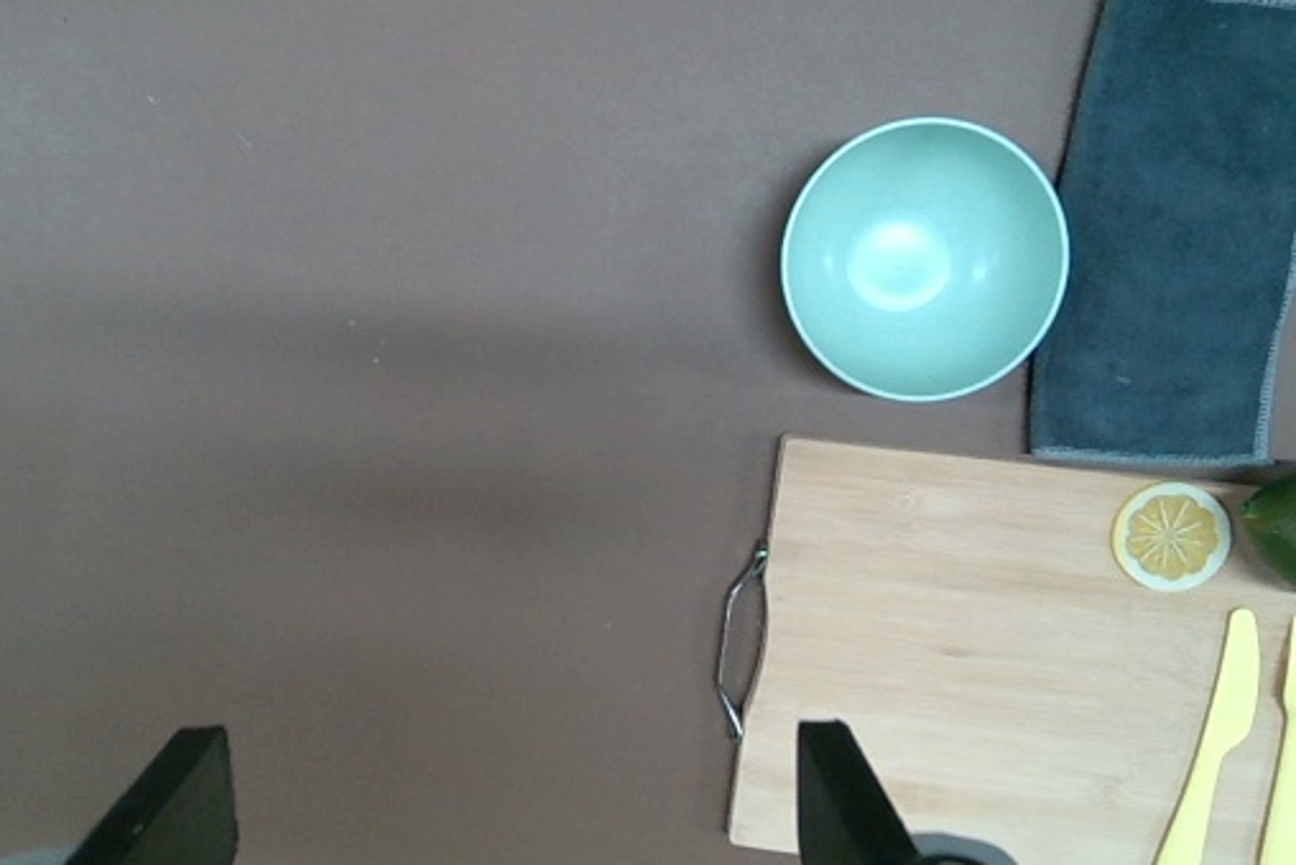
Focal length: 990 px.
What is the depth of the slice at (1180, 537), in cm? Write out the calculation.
Actual span ≈ 6.0 cm
Endpoints: (1113, 537), (1230, 537)
Span in pixels = 1230 - 1113 = 117 px
Distance = focal length · actual span / span in pixels = 990 · 6.0 / 117 = 50.8 cm
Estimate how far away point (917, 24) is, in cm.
49.7
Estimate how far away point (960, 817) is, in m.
0.540
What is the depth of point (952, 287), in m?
0.500
